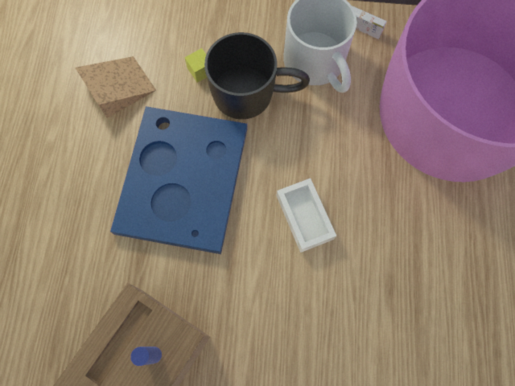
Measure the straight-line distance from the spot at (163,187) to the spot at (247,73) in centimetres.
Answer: 19
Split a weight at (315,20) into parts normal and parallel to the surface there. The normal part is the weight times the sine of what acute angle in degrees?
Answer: 0
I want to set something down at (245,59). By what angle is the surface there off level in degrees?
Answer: 85
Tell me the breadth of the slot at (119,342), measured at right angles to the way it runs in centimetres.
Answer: 2
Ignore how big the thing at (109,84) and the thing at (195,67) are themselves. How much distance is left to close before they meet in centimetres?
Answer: 5
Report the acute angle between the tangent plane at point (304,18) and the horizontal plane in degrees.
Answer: 90
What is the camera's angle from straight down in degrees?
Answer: 18
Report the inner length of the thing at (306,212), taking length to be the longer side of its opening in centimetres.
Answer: 6
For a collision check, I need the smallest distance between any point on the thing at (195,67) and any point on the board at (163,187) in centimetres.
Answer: 5
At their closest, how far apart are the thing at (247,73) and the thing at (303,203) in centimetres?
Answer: 10
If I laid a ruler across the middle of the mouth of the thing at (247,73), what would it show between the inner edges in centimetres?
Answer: 8
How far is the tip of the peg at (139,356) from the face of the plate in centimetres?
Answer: 6
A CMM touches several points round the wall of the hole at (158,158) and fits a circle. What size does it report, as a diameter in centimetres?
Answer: 4
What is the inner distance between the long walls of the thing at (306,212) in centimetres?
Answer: 3
